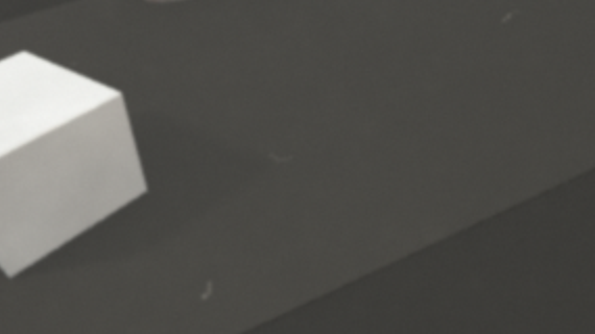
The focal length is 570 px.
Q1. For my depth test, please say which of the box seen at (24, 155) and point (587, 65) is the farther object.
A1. point (587, 65)

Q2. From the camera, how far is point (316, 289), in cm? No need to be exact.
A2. 17 centimetres

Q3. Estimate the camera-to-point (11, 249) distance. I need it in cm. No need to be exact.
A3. 18 centimetres

